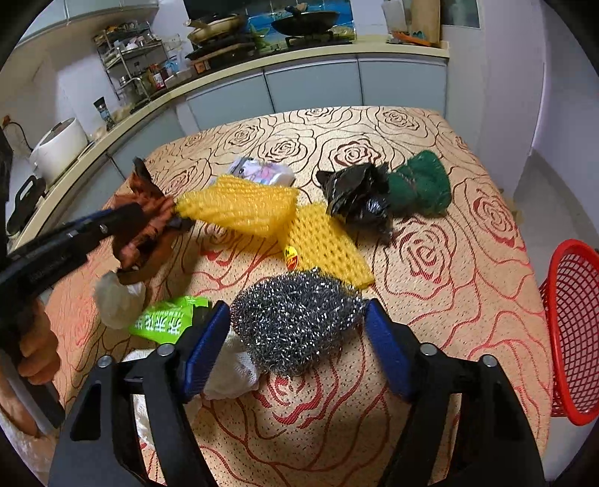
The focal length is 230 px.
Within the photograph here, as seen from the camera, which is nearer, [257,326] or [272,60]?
[257,326]

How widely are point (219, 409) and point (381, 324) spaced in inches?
4.41

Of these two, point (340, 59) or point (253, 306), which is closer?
point (253, 306)

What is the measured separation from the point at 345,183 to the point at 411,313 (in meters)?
0.096

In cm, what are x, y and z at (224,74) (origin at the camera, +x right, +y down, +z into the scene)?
(-29.8, -67.4, 70.3)

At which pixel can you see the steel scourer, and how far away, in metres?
(295, 318), 0.102 metres

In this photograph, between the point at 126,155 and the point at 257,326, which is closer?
the point at 257,326

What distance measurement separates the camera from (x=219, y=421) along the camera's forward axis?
10.6 centimetres

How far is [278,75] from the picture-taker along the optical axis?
71.6 centimetres

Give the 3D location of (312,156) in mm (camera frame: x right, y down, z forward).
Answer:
(16, -106, 266)

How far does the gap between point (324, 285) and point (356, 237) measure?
0.074m

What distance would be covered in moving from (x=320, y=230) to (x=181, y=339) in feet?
0.381

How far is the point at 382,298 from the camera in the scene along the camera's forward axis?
14.1 centimetres

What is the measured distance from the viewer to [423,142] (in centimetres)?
24.9

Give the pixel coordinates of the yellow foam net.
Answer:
(261, 209)

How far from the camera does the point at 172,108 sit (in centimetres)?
79.0

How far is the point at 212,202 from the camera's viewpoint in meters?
0.163

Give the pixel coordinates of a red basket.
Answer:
(573,329)

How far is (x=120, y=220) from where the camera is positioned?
0.407 ft

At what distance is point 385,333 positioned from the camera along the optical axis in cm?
8.6
